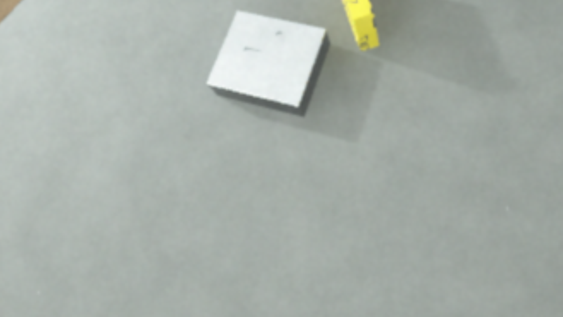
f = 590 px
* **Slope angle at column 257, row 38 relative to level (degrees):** 1
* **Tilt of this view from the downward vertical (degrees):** 23
